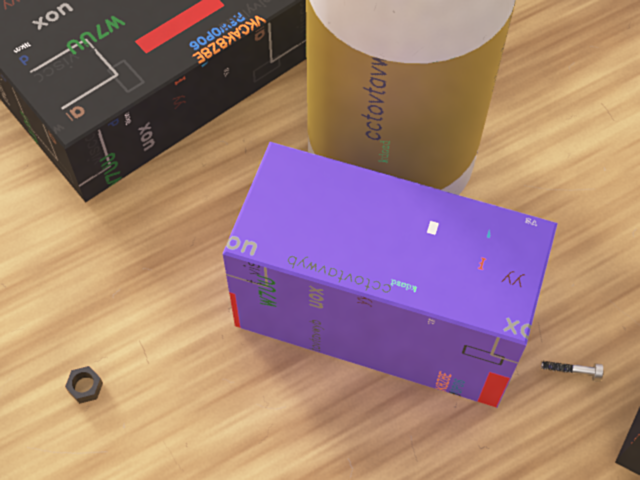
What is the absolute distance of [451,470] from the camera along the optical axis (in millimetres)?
315

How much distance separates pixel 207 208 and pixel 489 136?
0.103 metres

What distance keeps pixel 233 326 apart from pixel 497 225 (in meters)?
0.094

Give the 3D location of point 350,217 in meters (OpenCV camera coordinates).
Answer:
(0.009, -0.006, 0.296)

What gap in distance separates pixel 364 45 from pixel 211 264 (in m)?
0.104

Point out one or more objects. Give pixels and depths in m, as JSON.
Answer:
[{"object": "box", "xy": [386, 273], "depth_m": 0.288}]

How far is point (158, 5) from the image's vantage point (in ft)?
1.161

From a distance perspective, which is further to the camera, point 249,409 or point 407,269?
point 249,409

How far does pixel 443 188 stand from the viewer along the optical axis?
1.127 feet

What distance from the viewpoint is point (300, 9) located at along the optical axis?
360mm

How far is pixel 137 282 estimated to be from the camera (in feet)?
1.128

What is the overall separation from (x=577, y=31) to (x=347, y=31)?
15.0 centimetres

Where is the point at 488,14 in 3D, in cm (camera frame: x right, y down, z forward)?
(4.4, -5.8, 27.0)

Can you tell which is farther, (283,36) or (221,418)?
(283,36)

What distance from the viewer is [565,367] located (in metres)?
0.326

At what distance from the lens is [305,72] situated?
1.261 feet

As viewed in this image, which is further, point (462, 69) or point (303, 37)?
point (303, 37)

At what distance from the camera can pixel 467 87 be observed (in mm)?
296
